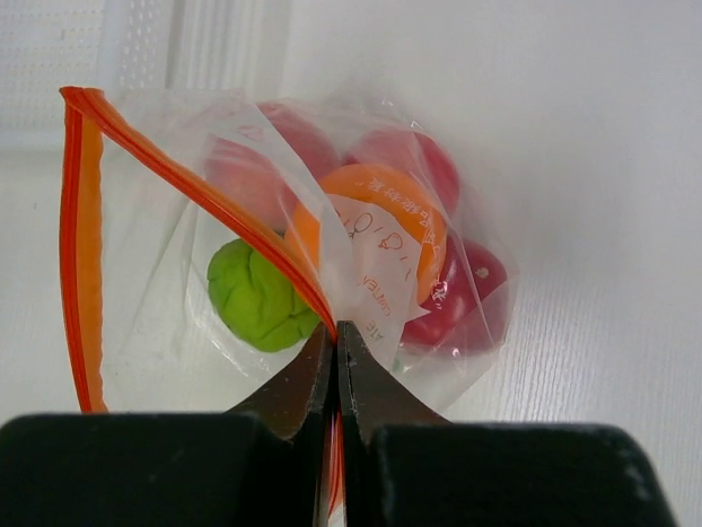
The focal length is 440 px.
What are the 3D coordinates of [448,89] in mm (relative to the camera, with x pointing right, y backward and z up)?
(71, -322, 126)

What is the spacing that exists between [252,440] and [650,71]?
0.364 m

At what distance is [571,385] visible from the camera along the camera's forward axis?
291 millimetres

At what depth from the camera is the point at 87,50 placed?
0.384m

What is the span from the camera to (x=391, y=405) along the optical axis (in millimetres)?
80

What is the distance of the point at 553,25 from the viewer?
1.020 ft

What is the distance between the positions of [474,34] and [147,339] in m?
0.344

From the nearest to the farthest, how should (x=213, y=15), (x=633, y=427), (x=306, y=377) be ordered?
(x=306, y=377) → (x=633, y=427) → (x=213, y=15)

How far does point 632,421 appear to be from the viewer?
0.926 ft

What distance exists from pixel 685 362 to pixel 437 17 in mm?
291

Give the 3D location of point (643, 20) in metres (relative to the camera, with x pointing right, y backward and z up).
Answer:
(0.198, -0.299, 0.164)

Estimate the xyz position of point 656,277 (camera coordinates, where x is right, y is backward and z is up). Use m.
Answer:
(0.198, -0.286, -0.009)

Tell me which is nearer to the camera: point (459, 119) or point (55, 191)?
point (459, 119)

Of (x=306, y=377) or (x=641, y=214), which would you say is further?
(x=641, y=214)

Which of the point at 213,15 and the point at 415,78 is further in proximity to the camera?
the point at 213,15

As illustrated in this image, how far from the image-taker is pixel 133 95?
36.7cm

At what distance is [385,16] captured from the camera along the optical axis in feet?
1.103

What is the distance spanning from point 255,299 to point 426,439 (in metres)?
0.206

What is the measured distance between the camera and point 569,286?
0.971 ft

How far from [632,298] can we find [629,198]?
66 millimetres

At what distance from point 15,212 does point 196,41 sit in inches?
8.84

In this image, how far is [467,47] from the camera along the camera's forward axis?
32.2 cm

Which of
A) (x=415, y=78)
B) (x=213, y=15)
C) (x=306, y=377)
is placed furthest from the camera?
(x=213, y=15)
